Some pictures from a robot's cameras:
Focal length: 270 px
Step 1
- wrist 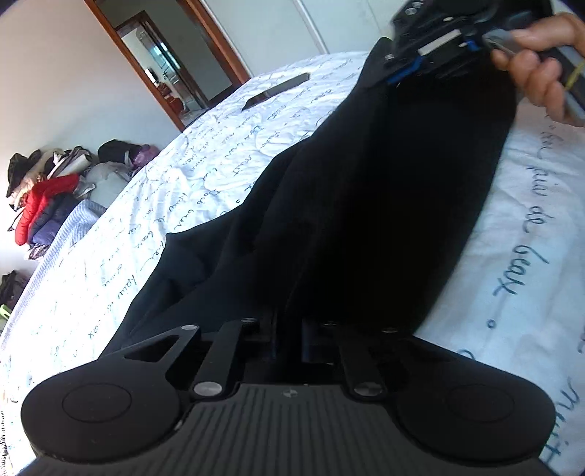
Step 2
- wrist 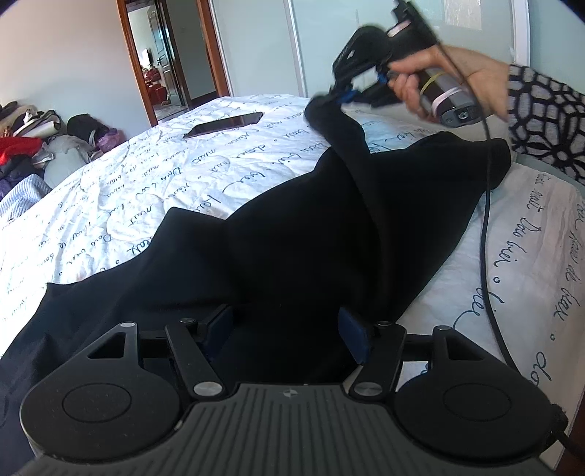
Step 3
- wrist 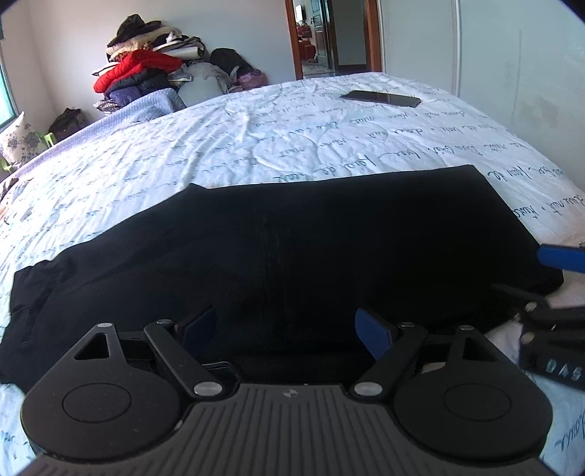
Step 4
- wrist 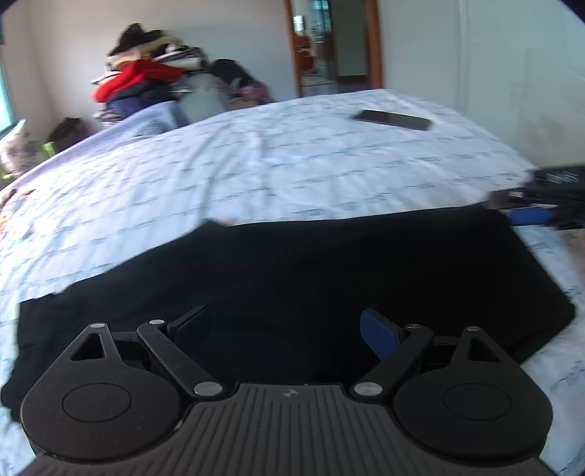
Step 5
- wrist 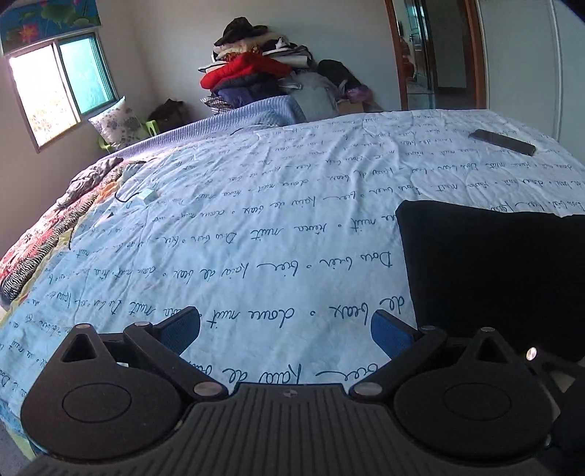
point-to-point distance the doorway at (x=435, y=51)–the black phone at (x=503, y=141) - 3.57 metres
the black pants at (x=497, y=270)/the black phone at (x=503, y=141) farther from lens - the black phone
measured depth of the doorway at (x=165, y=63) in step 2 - 2.98 metres
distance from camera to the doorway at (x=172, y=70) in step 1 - 3.10 metres
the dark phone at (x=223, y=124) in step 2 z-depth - 0.48 metres
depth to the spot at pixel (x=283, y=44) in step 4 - 1.98 metres
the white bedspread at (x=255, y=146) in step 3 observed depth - 0.37 metres
